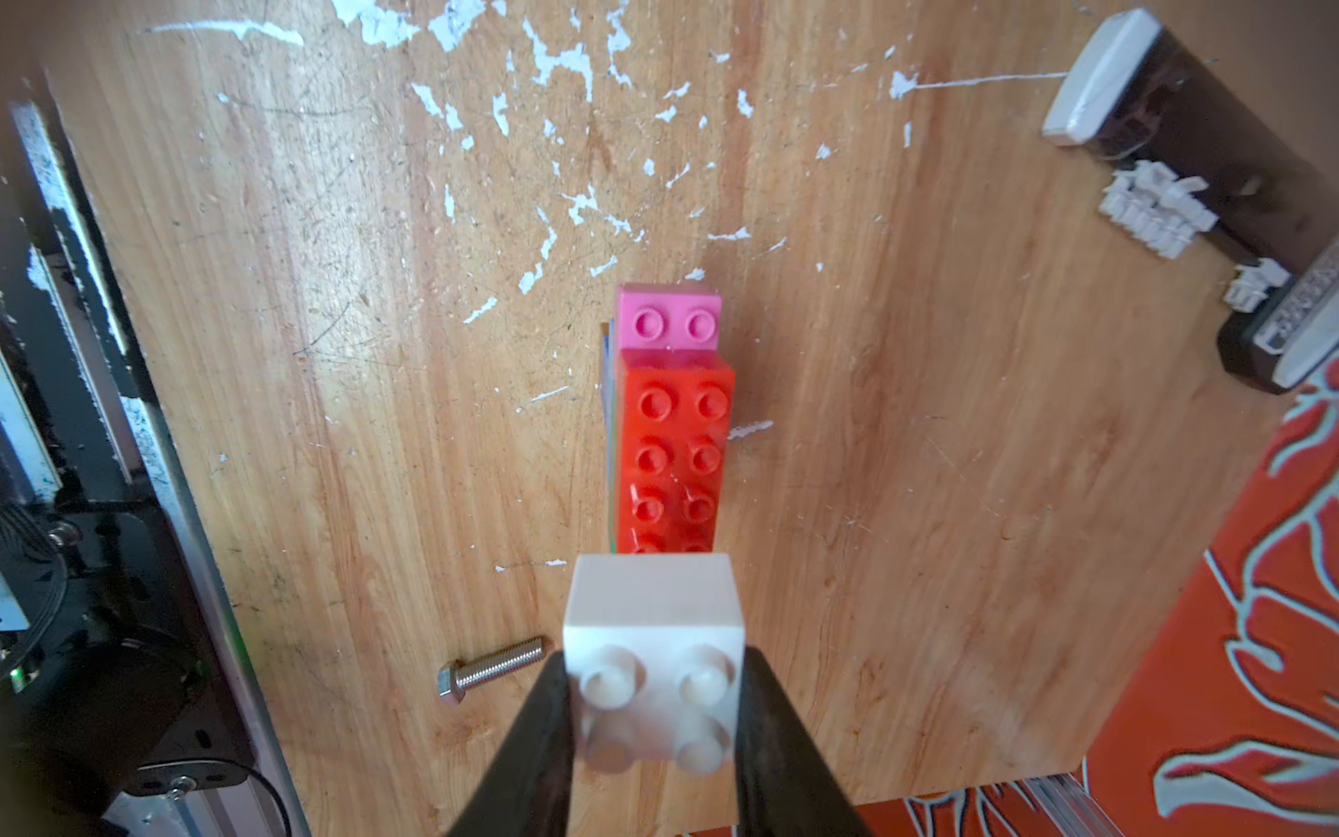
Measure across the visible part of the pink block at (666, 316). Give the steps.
True span ≈ 3.2 cm
Edges: (615, 316), (719, 317)
Apparent span = √((719 - 615)² + (317 - 316)²) = 104 px
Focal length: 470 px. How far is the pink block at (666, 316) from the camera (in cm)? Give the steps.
Depth = focal length × true span / apparent span = 470 × 3.2 / 104 = 14.5 cm
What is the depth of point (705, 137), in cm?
21.5
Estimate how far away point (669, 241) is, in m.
0.230
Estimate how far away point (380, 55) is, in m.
0.186
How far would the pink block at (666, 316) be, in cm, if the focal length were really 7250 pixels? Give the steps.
Depth = focal length × true span / apparent span = 7250 × 3.2 / 104 = 223.1 cm
